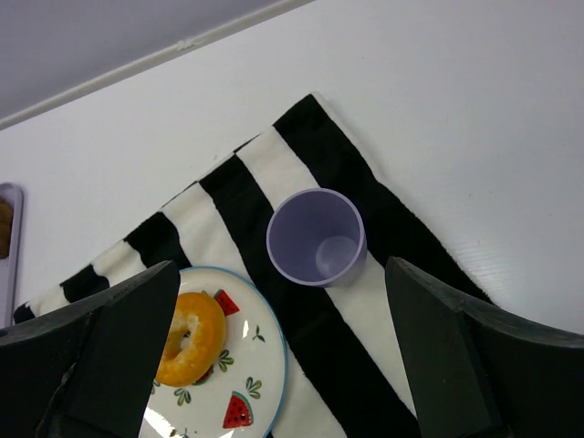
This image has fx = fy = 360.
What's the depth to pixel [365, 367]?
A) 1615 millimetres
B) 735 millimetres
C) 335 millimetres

C

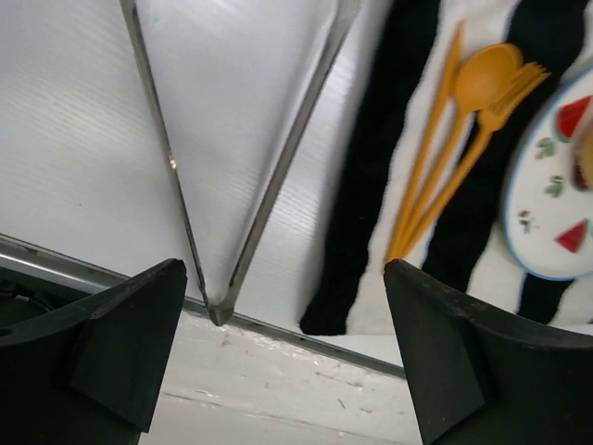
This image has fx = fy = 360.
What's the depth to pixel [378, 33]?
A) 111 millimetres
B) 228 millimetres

B

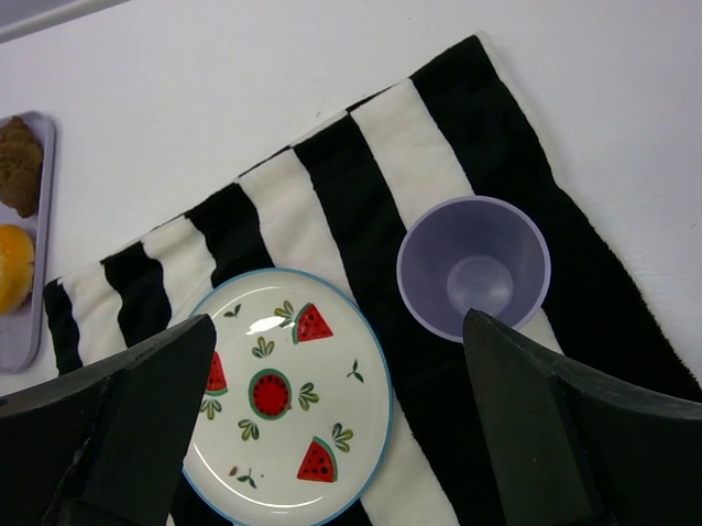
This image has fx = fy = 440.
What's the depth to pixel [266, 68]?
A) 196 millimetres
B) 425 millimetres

B

